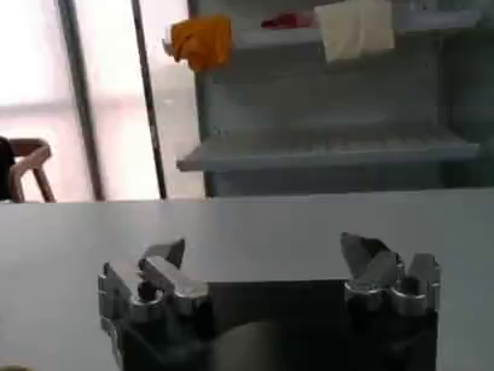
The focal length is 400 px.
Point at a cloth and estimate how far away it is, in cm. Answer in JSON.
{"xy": [354, 21], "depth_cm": 108.7}
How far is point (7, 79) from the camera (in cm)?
202.4
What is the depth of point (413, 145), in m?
1.19
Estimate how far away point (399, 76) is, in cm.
143.3
